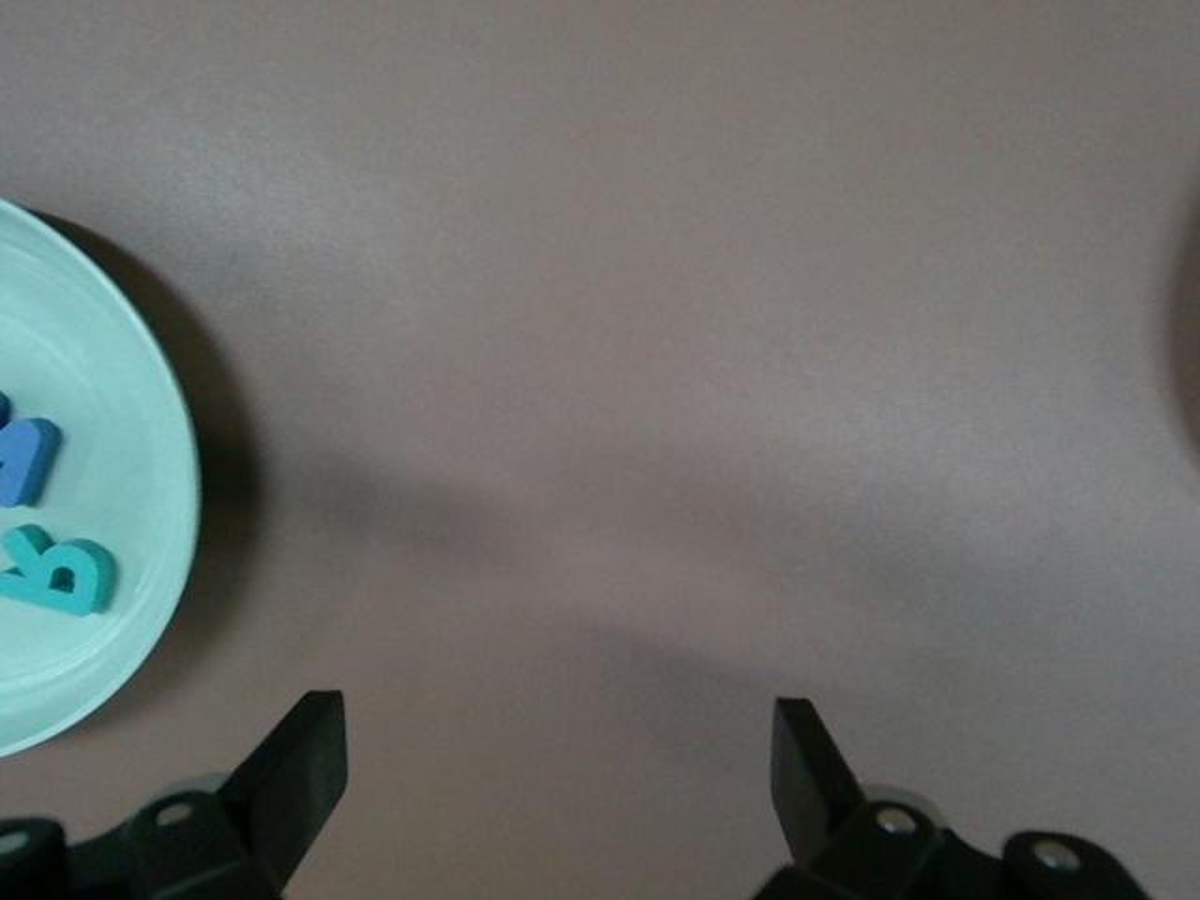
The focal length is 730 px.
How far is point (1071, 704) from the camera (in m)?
0.298
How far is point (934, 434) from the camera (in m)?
0.279
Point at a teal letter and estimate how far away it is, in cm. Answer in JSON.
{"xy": [47, 572], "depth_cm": 25.4}
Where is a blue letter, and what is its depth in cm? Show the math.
Location: (23, 460)
Endpoints: (29, 419), (29, 505)
Apparent size = 505 − 419 = 86 px
Physical size ≈ 3.1 cm
Depth = focal length × physical size ÷ apparent size = 730 × 3.1 ÷ 86 = 26.3 cm
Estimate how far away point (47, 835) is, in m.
0.105
